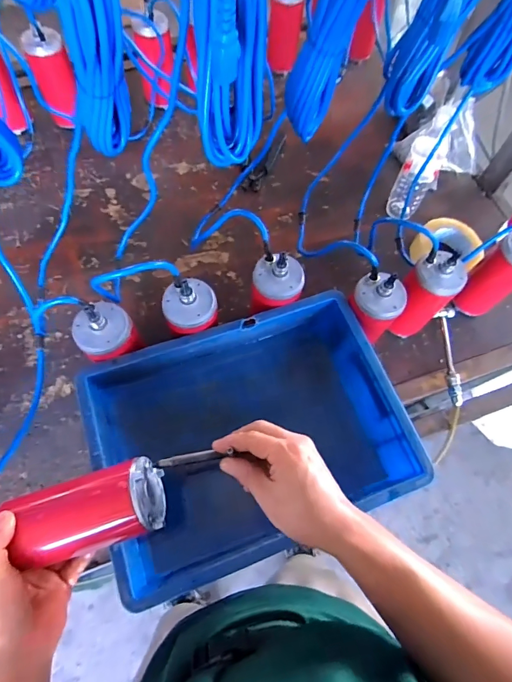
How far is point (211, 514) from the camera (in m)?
0.494
